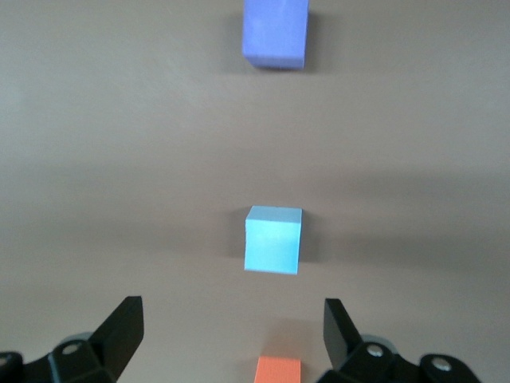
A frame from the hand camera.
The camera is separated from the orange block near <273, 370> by 42.2 cm.
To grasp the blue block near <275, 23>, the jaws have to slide right.
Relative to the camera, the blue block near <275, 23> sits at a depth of 29.3 cm.
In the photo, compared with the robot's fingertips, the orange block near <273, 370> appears lower.
